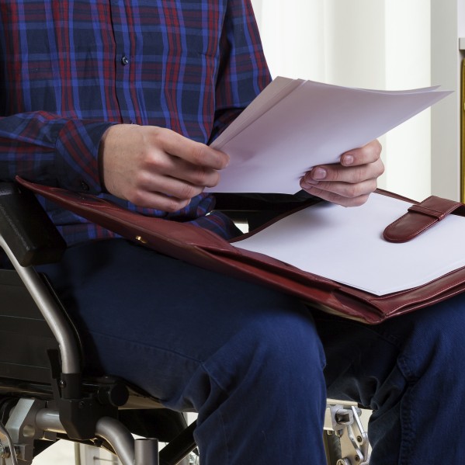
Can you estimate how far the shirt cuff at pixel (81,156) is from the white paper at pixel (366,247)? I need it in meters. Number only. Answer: 0.303
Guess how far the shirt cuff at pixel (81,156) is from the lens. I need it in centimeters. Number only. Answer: 148.3
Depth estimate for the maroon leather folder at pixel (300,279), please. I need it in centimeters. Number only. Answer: 143.2
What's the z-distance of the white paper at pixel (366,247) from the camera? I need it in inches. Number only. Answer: 62.2
